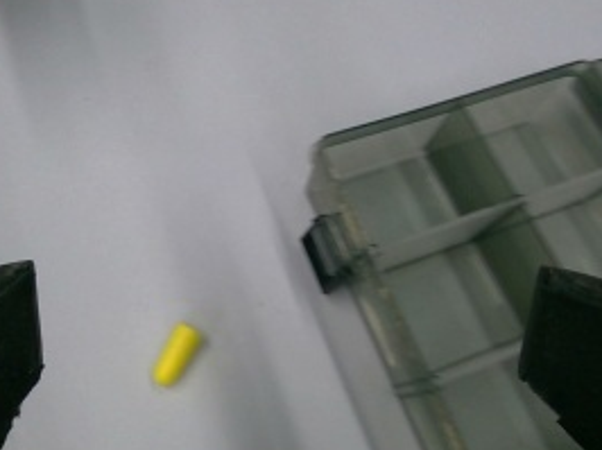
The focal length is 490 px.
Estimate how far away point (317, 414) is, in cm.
19.5
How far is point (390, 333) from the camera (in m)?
0.175
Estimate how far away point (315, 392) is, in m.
0.198
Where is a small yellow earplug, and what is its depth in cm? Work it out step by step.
Position in the image: (186, 338)
Edges: (162, 385), (191, 327)
Size in the image = sqrt((191 - 162)^2 + (385 - 327)^2) = 65 px
Real size ≈ 2.5 cm
Distance from the camera = focal length * real size / size in the image = 490 * 2.5 / 65 = 18.8 cm
